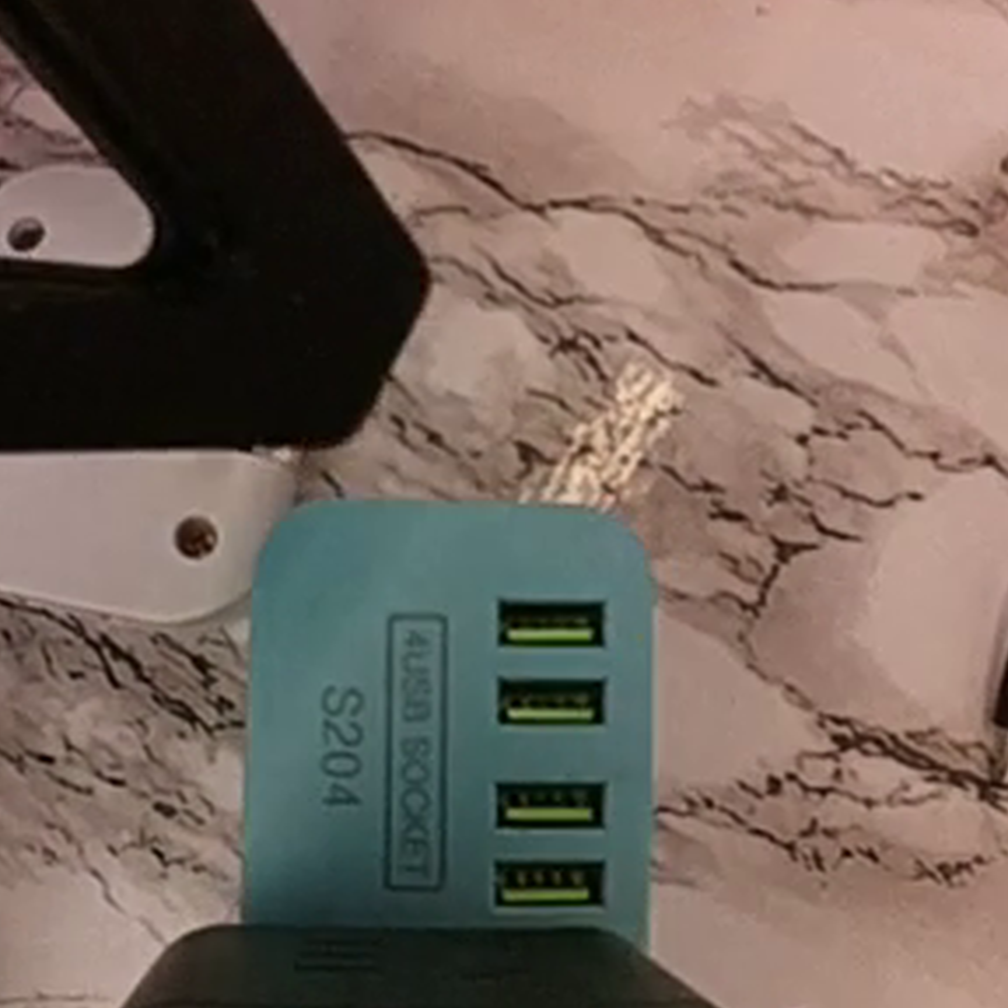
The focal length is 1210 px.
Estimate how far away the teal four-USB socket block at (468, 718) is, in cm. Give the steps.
True span ≈ 4.7 cm
Edges: (252, 710), (648, 725)
Span in the image = √((648 - 252)² + (725 - 710)²) = 396 px
Depth = focal length · true span / span in the image = 1210 · 4.7 / 396 = 14.4 cm
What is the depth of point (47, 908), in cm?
16.5
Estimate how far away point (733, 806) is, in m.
0.168
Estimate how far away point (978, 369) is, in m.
0.182
